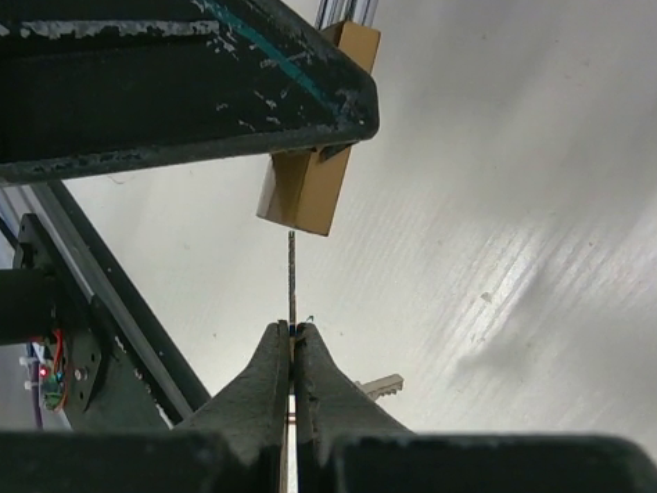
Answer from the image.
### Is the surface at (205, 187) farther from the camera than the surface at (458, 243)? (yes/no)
yes

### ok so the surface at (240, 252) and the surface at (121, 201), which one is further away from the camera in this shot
surface at (121, 201)

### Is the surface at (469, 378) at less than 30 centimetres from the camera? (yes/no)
yes

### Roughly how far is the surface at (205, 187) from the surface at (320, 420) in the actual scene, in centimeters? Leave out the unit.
24.8

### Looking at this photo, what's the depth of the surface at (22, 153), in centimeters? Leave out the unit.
9.1

